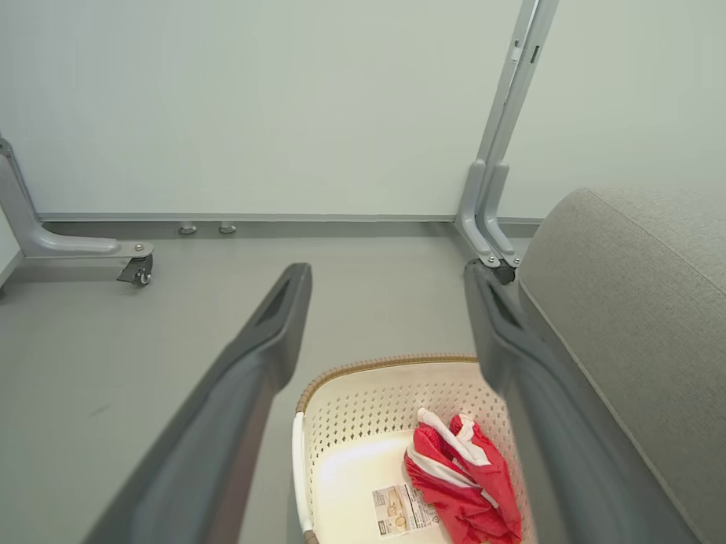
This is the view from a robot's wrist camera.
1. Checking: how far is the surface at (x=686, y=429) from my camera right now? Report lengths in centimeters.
roughly 41.8 centimeters
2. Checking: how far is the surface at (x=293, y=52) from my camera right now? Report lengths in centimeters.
roughly 68.9 centimeters
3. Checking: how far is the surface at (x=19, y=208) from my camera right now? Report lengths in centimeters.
roughly 63.2 centimeters
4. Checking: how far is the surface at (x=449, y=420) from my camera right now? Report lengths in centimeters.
roughly 58.2 centimeters
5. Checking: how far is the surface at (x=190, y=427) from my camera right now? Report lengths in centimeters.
roughly 6.6 centimeters
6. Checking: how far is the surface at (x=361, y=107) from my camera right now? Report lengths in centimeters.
roughly 77.8 centimeters
